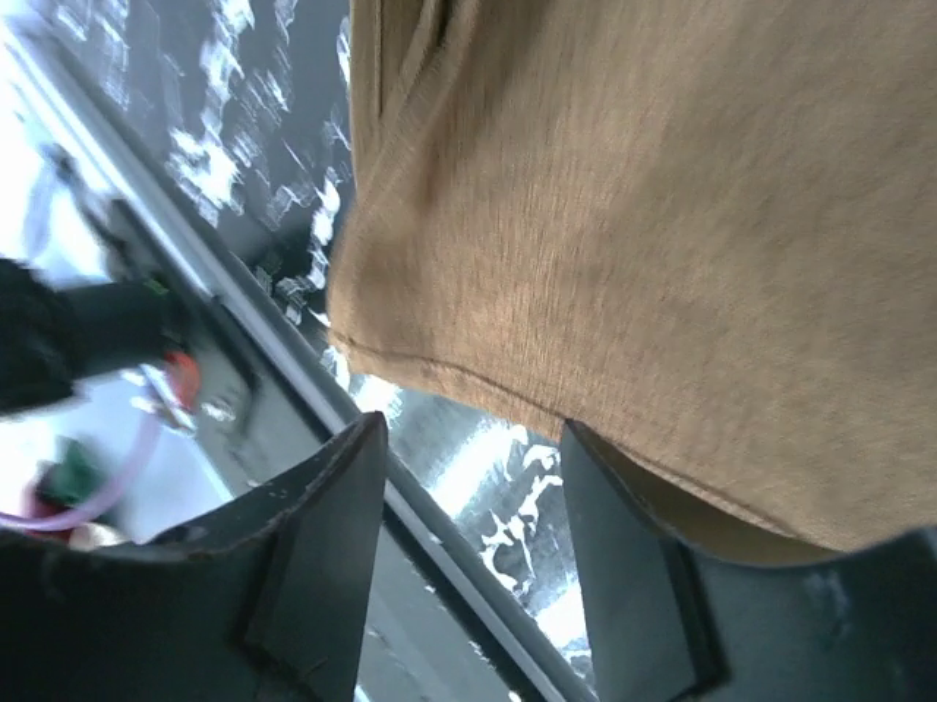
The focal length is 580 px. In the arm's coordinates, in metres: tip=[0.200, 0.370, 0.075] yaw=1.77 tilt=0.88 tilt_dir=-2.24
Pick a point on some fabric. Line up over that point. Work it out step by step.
Fabric: pixel (641, 220)
Going straight down, the gripper lands at: (579, 379)
Gap right in the image ≈ 0.020 m
Gap up in the image ≈ 0.053 m
Image right, in the arm's axes = (cos(yaw), sin(yaw)) = (cos(1.77), sin(1.77)) = (-0.198, 0.980)
Image up, in the arm's axes = (-sin(yaw), cos(yaw)) = (-0.980, -0.198)
Move = gap right · image right + gap up · image up = 0.020 · (-0.198, 0.980) + 0.053 · (-0.980, -0.198) = (-0.056, 0.009) m
Target = tip + move = (0.200, 0.370) + (-0.056, 0.009) = (0.144, 0.379) m
Length of the move = √((-0.056)² + 0.009²) = 0.057 m
Lined up before moving (within 0.02 m)? 0.057 ≥ 0.02, so no
